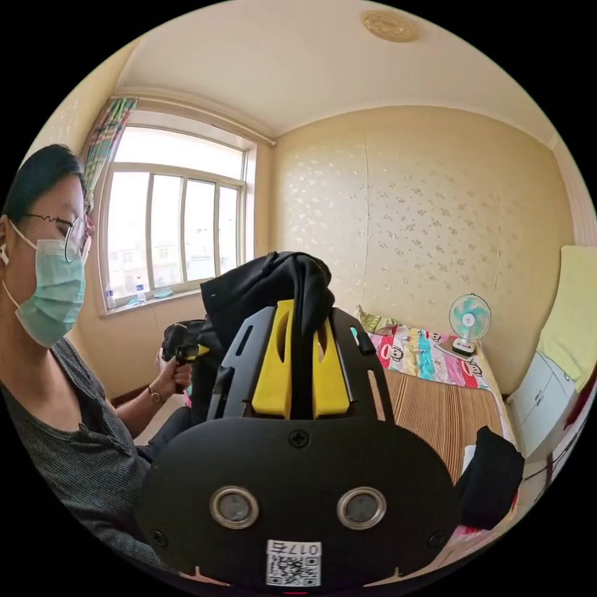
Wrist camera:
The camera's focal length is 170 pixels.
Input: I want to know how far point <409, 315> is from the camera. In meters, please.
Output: Looks like 1.526 meters.
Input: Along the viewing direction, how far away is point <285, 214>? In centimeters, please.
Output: I'd estimate 208.7 centimeters.
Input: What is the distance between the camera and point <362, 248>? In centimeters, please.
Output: The depth is 167.0 centimeters.
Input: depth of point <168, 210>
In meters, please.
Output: It's about 1.365 meters away.
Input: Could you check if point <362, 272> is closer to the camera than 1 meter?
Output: No
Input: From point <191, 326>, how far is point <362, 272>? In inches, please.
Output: I get 62.9 inches.
